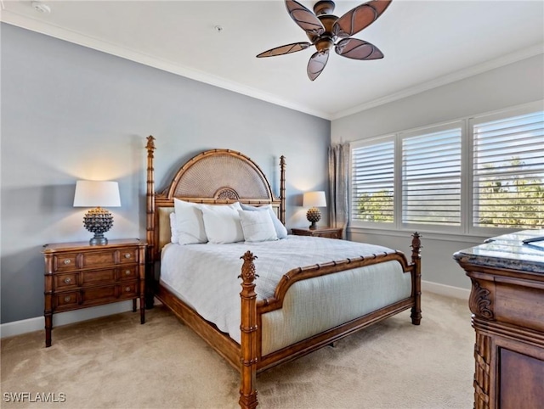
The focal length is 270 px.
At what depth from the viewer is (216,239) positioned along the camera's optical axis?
301 cm

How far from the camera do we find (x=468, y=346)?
2.31m

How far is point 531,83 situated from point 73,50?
4979 millimetres

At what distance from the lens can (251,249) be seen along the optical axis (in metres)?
2.70

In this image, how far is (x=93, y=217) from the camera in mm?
2676

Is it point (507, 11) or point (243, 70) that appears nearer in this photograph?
point (507, 11)

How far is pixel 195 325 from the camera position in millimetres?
2236

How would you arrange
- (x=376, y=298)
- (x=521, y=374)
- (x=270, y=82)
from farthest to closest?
(x=270, y=82) → (x=376, y=298) → (x=521, y=374)

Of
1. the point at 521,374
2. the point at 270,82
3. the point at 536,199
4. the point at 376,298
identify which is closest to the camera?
the point at 521,374

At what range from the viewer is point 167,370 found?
6.51 ft

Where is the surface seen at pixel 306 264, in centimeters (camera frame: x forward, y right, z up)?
(203, 25, -44)

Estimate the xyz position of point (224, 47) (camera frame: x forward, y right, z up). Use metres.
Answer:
(3.04, -0.52, 1.74)

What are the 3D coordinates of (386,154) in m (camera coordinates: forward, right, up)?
(4.49, 1.87, 0.81)

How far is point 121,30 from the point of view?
2768 millimetres

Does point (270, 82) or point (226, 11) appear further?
point (270, 82)

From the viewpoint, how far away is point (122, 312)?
10.1 feet

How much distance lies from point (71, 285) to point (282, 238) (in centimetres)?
222

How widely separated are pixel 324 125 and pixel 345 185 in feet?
4.11

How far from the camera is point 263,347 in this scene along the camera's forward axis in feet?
5.46

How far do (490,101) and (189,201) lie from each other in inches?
154

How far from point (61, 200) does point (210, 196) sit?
5.24 ft

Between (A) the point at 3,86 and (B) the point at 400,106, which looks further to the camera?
(B) the point at 400,106

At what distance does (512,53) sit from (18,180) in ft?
17.6
